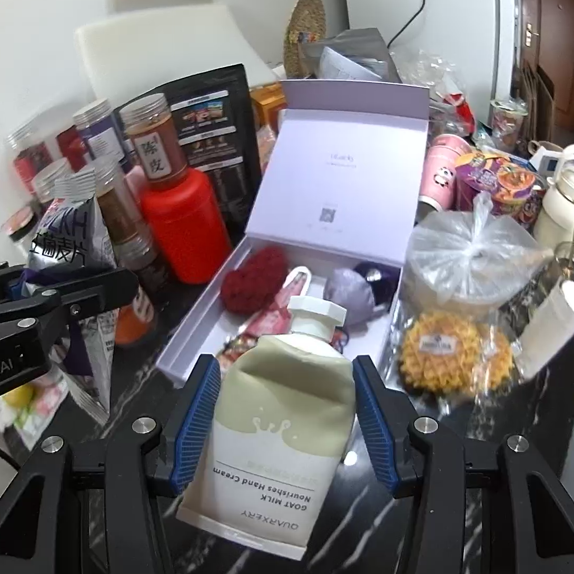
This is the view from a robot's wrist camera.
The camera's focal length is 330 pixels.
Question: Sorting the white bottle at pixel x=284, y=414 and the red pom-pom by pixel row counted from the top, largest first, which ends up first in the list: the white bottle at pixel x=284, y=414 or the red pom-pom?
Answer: The white bottle.

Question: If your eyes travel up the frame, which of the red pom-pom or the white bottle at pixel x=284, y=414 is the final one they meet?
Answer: The red pom-pom.

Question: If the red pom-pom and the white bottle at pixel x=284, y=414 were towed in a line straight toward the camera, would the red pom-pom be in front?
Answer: No.

